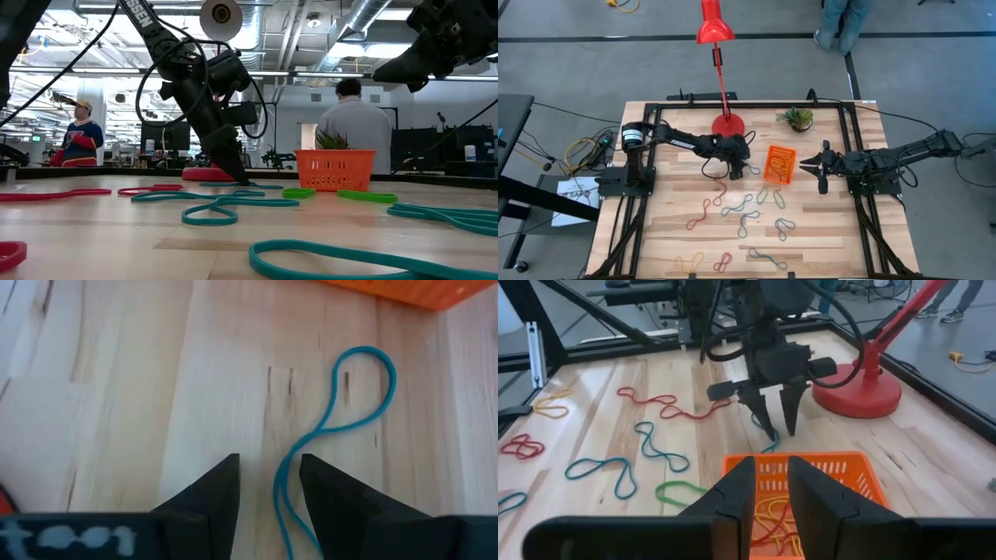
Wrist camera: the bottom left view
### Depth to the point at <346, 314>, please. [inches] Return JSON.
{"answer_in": 4.6}

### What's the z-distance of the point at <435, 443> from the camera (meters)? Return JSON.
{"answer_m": 0.104}

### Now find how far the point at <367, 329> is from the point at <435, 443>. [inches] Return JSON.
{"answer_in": 2.3}

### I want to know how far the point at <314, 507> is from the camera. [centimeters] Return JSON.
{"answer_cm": 9.1}

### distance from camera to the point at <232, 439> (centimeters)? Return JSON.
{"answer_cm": 10.6}

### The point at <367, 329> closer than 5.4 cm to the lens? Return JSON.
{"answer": false}

